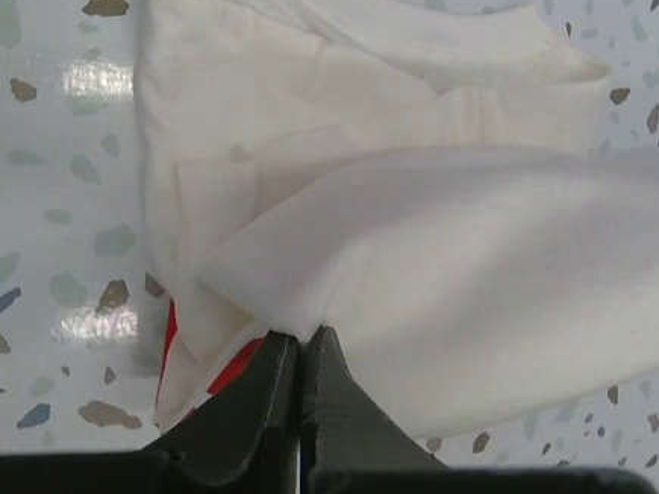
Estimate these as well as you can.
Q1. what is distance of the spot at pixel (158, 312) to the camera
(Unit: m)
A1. 0.294

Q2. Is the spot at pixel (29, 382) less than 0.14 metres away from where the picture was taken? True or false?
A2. False

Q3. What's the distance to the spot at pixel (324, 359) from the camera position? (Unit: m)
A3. 0.114

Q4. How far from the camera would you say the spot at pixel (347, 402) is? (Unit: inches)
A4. 3.7

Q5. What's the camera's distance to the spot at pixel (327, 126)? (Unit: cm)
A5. 30.7

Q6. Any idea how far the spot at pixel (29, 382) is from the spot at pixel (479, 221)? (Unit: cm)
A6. 22.1

